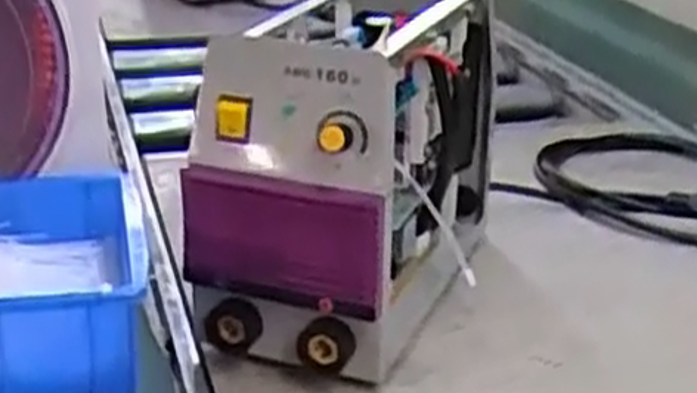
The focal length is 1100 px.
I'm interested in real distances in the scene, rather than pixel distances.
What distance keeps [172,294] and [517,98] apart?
2.362ft

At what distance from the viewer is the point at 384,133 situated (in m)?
0.731

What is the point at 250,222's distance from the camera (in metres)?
0.717

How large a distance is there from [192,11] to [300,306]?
1179mm

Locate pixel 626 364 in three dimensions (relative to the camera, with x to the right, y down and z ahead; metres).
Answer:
(0.215, 0.129, 0.849)

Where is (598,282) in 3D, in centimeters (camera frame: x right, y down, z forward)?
(22.0, 7.6, 96.5)

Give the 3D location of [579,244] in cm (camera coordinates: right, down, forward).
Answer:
(21.2, 4.4, 100.5)

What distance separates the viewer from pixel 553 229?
1.016 metres

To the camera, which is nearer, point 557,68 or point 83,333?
point 83,333

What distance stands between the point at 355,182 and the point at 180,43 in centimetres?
90.9

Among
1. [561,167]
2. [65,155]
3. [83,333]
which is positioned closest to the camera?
[83,333]

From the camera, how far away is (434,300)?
2.912 ft

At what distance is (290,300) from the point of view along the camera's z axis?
75.9 cm

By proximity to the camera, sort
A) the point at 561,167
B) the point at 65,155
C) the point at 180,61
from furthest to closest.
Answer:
the point at 180,61 > the point at 561,167 > the point at 65,155

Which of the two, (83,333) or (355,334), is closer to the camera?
(83,333)

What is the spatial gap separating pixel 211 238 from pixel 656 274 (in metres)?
0.443

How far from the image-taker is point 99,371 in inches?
27.50

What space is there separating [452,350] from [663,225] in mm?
289

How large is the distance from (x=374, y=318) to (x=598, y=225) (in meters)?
0.360

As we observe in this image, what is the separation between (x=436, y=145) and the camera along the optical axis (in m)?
0.898

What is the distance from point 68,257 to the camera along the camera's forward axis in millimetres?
830

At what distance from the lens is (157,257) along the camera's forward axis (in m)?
0.921

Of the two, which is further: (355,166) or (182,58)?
(182,58)
